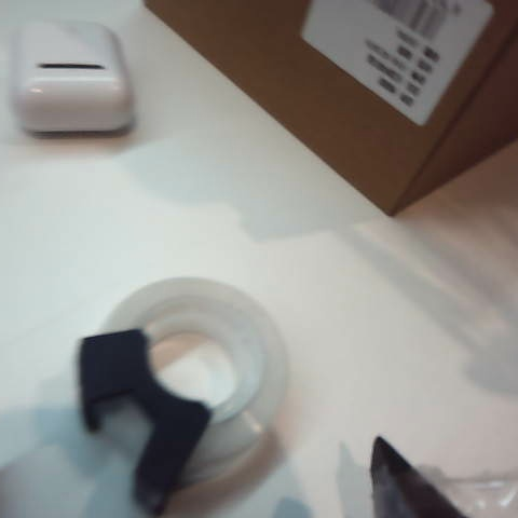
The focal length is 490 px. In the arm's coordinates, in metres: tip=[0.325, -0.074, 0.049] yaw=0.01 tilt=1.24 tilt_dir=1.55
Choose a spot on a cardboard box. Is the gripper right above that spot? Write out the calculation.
Cardboard box: pixel (504, 91)
Spot straight below the gripper: (174, 474)
Gap right in the picture ≈ 0.095 m
Gap up in the picture ≈ 0.115 m
Picture right, in the arm's axes = (cos(yaw), sin(yaw)) = (cos(0.01), sin(0.01)) = (1.000, 0.010)
Picture up, in the arm's axes = (-sin(yaw), cos(yaw)) = (-0.010, 1.000)
Move = gap right × picture right + gap up × picture up = 0.095 × (1.000, 0.010) + 0.115 × (-0.010, 1.000) = (0.094, 0.116) m
New position = tip + move = (0.325, -0.074) + (0.094, 0.116) = (0.419, 0.042) m
Length of the move = √(0.094² + 0.116²) = 0.149 m
Lined up (within 0.02 m)? 0.149 ≥ 0.02, so no
